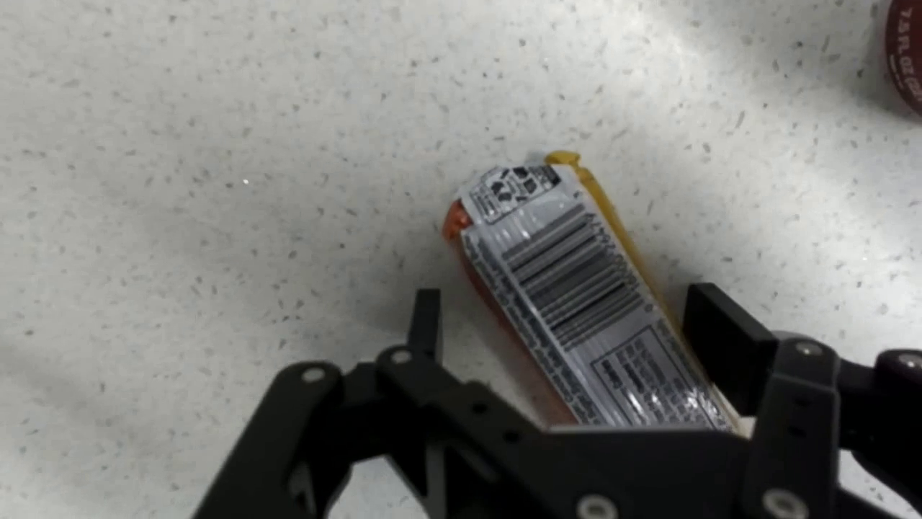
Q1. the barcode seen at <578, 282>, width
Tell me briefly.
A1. The barcode seen at <578, 282>: about 0.028 metres.

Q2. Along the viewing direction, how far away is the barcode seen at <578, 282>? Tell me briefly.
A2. Estimated at 0.149 metres.

